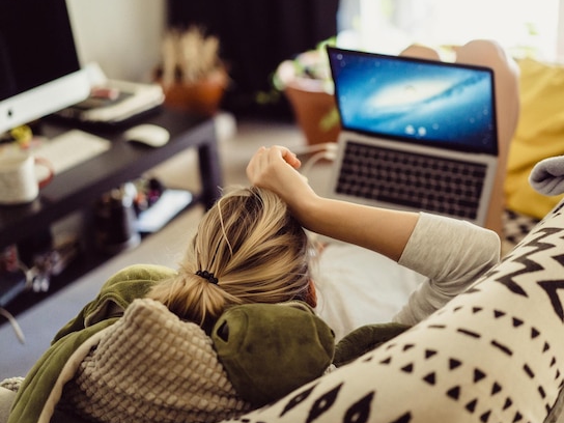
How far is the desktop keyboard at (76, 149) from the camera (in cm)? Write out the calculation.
Edge pixels: (33, 153), (110, 142)
Actual span ≈ 22.2 cm
Span in pixels = √((110 - 33)² + (153 - 142)²) = 78 px
Focal length ≈ 740 px
Depth = focal length × actual span / span in pixels = 740 × 22.2 / 78 = 210.6 cm
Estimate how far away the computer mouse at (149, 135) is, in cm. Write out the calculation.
Edge pixels: (126, 130), (168, 141)
Actual span ≈ 12.8 cm
Span in pixels = √((168 - 126)² + (141 - 130)²) = 43 px
Depth = focal length × actual span / span in pixels = 740 × 12.8 / 43 = 220.3 cm
